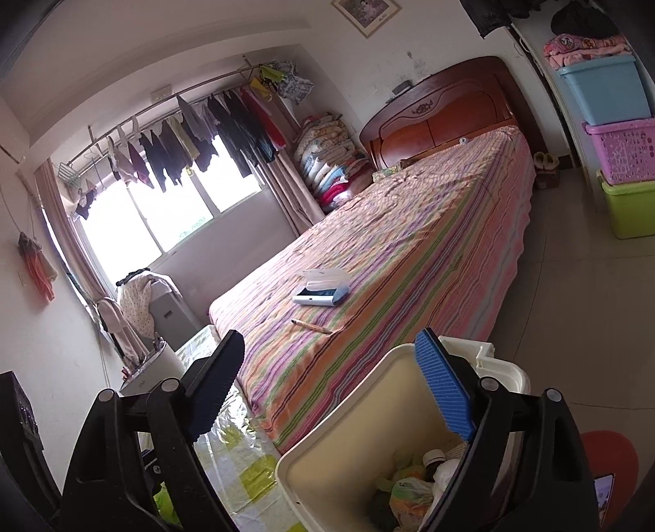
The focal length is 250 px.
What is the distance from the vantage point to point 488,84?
1.145 m

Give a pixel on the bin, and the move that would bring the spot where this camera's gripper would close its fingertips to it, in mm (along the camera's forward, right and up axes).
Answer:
(327, 470), offset (81, -3, -186)

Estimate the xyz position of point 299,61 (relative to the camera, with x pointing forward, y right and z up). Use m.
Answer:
(2.213, -0.350, 2.435)

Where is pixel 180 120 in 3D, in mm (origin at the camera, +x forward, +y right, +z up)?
(1873, -1491, 1484)

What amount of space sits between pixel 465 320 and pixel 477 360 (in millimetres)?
386

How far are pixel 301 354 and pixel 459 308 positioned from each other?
1.227ft

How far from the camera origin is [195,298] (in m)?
2.487

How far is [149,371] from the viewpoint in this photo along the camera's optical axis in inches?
18.39

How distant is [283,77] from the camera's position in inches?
82.12

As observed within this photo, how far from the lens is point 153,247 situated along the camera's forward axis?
2291 mm

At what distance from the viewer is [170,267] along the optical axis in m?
2.374

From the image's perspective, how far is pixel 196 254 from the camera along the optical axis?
2.534 m

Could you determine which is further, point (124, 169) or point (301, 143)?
point (301, 143)

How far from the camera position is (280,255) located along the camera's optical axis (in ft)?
4.869

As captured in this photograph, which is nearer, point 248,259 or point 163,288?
point 163,288

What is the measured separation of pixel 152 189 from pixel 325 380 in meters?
2.677

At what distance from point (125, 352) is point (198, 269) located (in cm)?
138.7

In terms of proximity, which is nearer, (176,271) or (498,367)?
(498,367)
